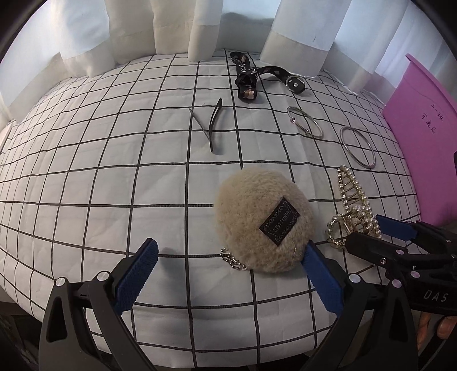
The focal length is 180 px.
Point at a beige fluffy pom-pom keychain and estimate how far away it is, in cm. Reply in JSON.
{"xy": [264, 215], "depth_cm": 9.4}
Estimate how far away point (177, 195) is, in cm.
13.6
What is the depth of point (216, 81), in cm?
20.7
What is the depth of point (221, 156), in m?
0.155
